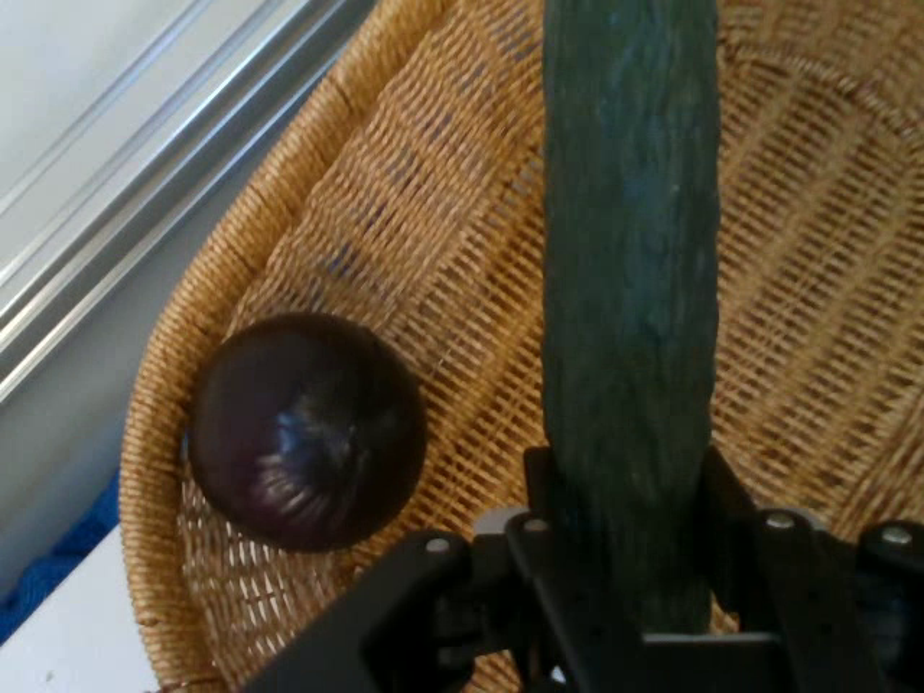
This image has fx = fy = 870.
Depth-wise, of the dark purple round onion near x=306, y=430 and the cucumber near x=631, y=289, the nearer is the cucumber.
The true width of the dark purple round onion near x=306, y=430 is 77mm.
